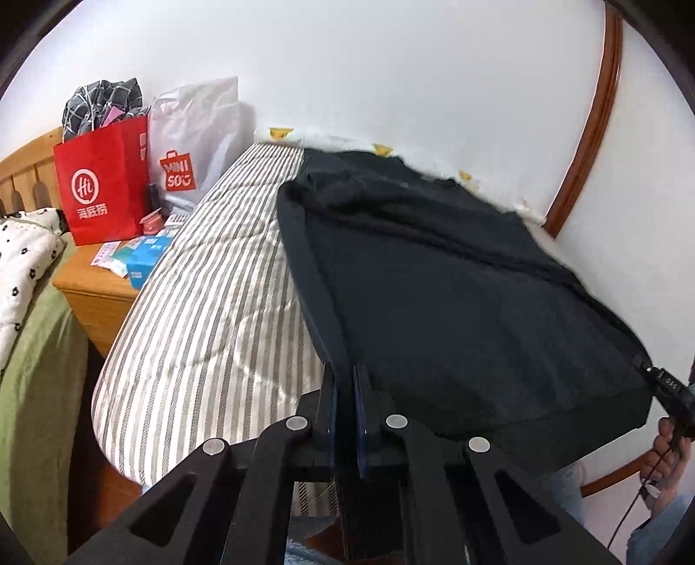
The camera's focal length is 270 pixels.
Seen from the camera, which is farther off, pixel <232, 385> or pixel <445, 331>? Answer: Pixel <445, 331>
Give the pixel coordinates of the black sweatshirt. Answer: <456, 304>
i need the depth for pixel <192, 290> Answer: 19.2 cm
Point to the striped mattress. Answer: <209, 330>
